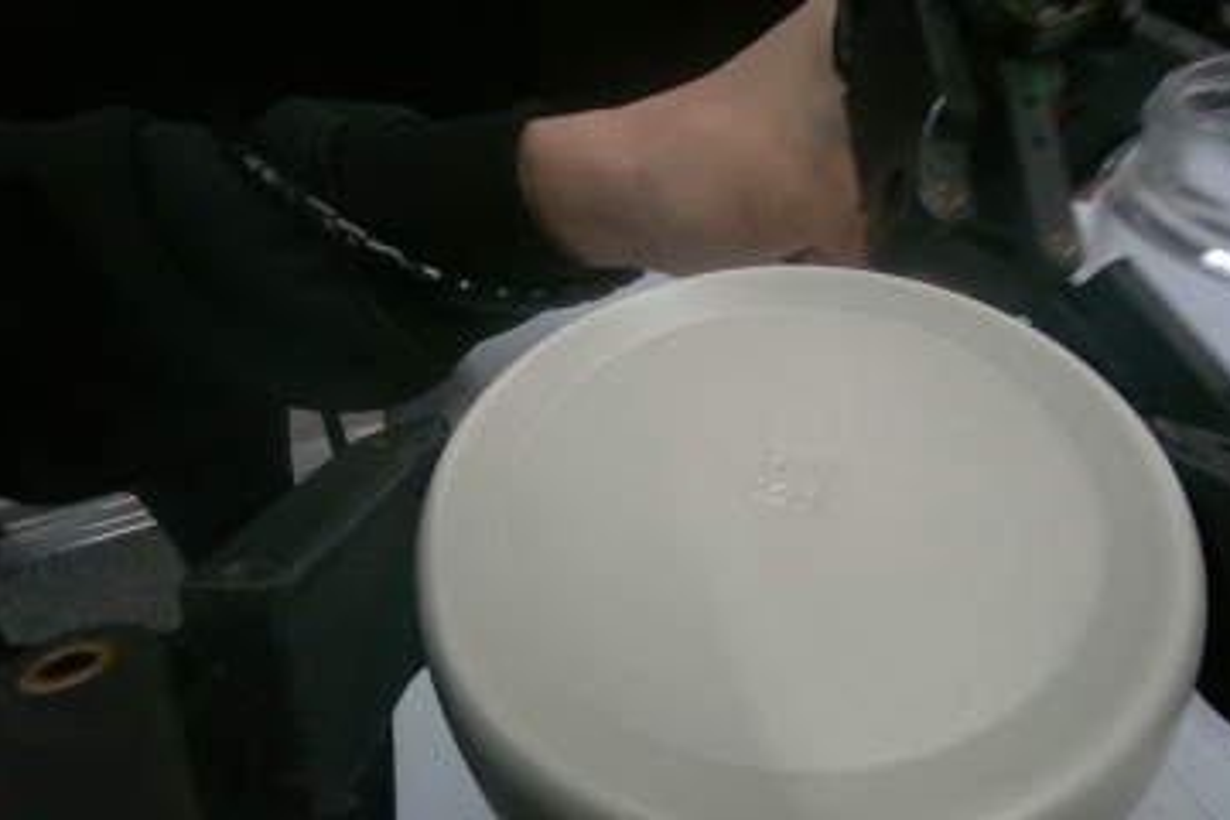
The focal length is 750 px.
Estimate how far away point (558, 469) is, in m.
0.079
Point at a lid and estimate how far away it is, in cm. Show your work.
Pixel: (814, 548)
Opposite edges: (418, 543), (1197, 543)
Size in the image = 1197 − 418 = 779 px
Real size ≈ 7.5 cm
Depth = focal length × real size ÷ size in the image = 750 × 7.5 ÷ 779 = 7.2 cm
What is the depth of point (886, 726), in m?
0.061
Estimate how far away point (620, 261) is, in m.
0.238
